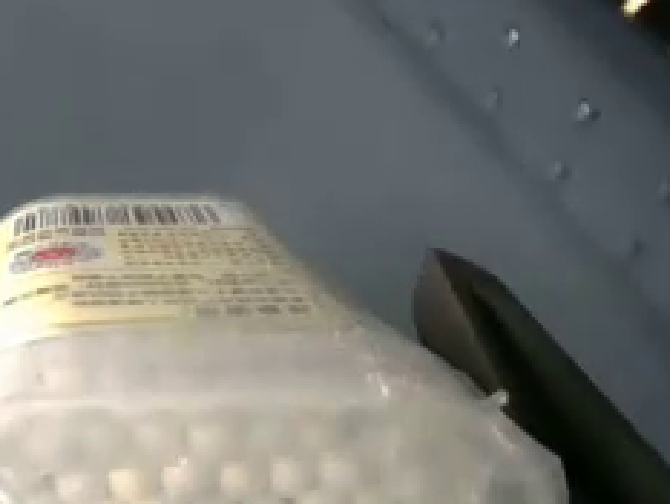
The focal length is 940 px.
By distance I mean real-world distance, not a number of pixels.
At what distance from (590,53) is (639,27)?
0.038 feet

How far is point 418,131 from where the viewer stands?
0.262m

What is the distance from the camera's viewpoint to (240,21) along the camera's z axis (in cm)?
27.8

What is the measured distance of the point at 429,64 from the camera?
270mm

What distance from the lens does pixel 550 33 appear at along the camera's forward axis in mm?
238

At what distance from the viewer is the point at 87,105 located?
264 millimetres

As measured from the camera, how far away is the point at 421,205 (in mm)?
252

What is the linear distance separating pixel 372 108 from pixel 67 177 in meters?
0.084

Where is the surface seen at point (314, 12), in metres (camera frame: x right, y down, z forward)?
(-0.007, -0.068, 0.279)

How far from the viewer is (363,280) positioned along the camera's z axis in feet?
0.801

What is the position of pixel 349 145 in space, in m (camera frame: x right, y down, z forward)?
(0.002, -0.028, 0.260)

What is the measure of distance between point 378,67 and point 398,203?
42 mm

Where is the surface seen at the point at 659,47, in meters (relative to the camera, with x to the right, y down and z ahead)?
(0.065, -0.042, 0.220)

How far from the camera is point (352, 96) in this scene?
0.876 feet

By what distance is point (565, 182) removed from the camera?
0.248m
